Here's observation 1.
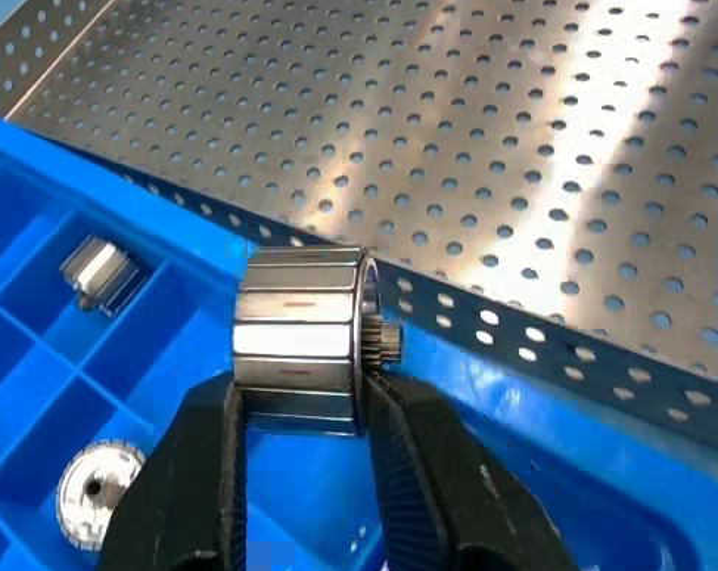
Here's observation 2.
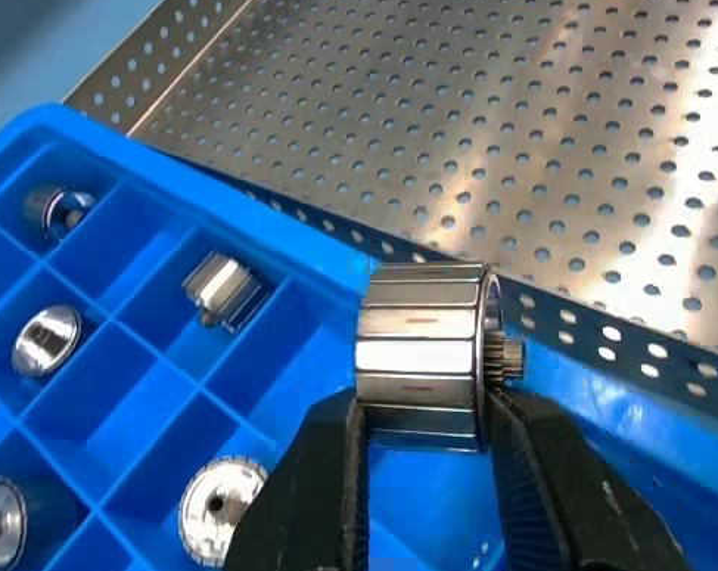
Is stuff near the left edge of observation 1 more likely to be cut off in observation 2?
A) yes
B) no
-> B)
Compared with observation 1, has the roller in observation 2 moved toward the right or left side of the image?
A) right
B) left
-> A)
